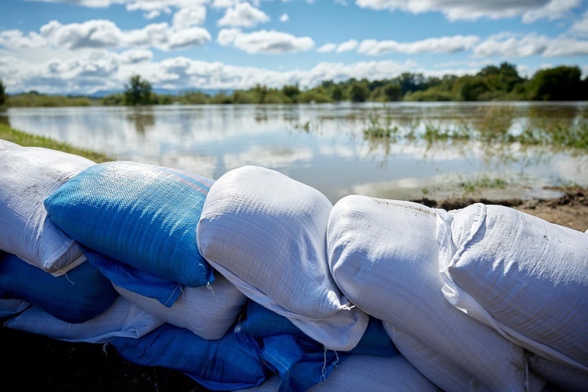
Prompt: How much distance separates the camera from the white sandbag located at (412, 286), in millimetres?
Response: 1051

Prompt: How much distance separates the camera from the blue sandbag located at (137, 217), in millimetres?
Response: 1174

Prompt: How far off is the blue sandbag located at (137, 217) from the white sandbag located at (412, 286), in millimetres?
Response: 625

